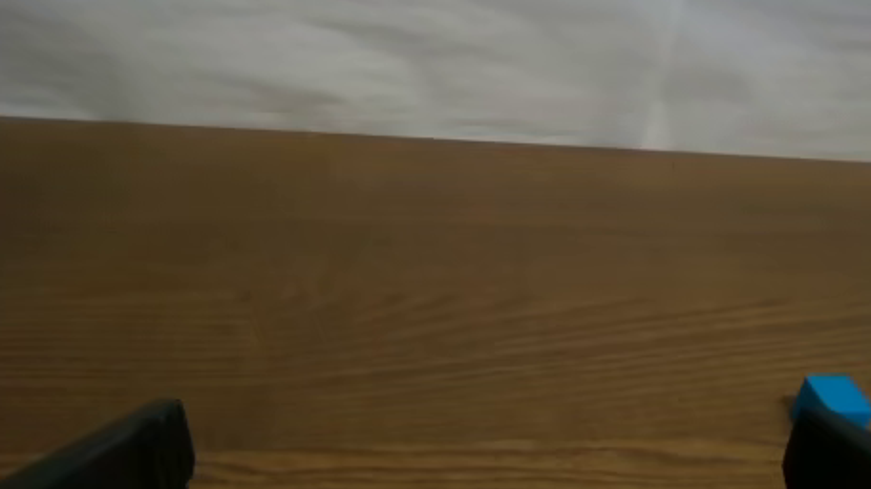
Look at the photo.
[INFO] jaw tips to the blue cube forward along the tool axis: 19 centimeters
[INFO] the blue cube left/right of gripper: right
